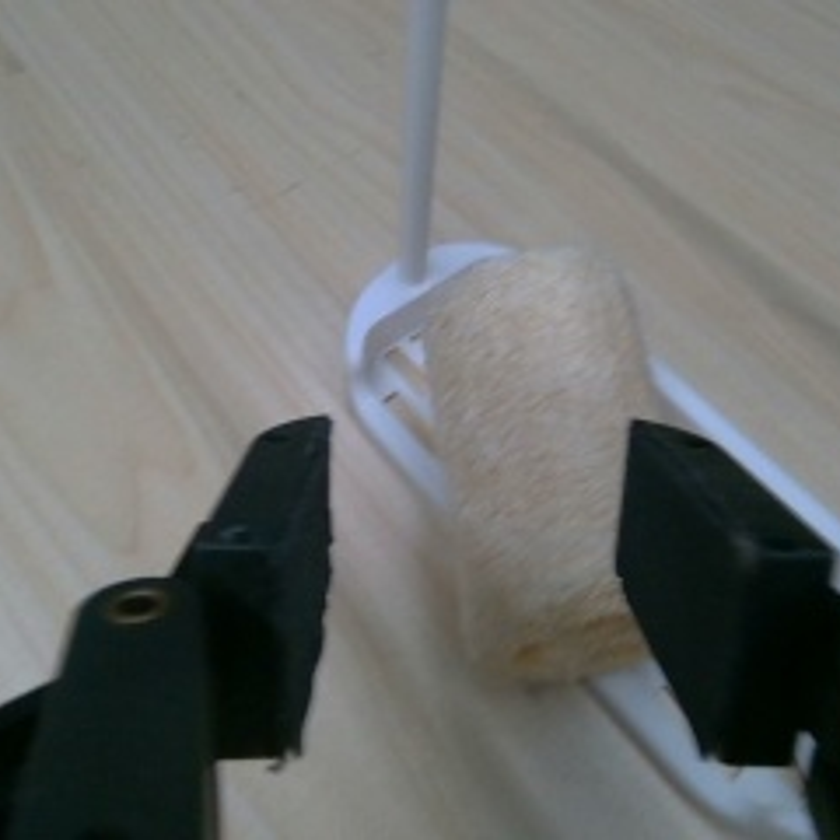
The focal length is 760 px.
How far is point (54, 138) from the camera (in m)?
0.25
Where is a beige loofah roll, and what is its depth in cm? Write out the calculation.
Position in the image: (540, 379)
Edges: (525, 253), (574, 678)
Span in the image = sqrt((574 - 525)^2 + (678 - 253)^2) = 428 px
True span ≈ 8.8 cm
Distance = focal length * true span / span in the image = 760 * 8.8 / 428 = 15.6 cm
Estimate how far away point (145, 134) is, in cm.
25.4
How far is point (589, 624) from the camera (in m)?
0.14
